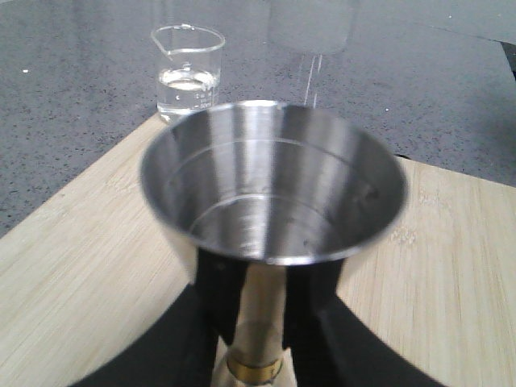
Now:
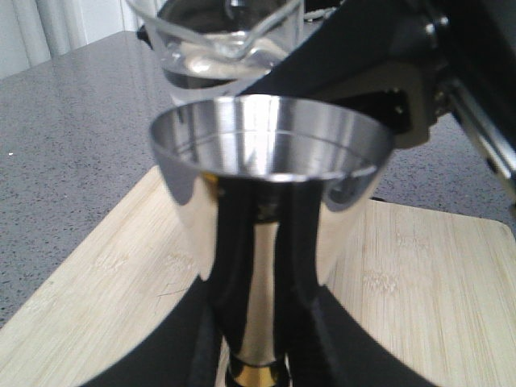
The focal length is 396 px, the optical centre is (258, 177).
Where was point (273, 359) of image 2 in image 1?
moved
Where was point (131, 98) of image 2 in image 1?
[151, 31]
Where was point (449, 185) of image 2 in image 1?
[474, 152]
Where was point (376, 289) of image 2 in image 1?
[394, 239]
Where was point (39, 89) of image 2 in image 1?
[57, 11]
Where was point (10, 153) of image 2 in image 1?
[24, 70]
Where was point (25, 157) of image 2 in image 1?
[39, 76]
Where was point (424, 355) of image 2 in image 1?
[439, 307]
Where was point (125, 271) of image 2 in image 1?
[138, 193]
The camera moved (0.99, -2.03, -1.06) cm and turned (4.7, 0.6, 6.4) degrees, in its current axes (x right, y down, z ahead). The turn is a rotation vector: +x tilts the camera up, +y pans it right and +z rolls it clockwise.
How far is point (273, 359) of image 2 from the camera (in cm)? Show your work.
In image 1: it moved, so can't triangulate
Depth ≈ 9.0 cm
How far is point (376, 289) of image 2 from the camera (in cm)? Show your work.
In image 1: (394, 239)
Lens distortion: small
Without the rotation = (394, 239) rotated by (-4.7, -0.6, -6.4) degrees = (399, 257)
Shift in y = 257 − 289 = -32 px
Pixels from centre = 257 − 177 = 80 px
Depth = (focal length × move down − pixels from centre × move ahead) / shift = (396 × (-2.03) − 80 × (-1.06)) / (-32) = (-803.88 − (-84.8)) / (-32) = -719.08 / (-32) = 22.5 cm
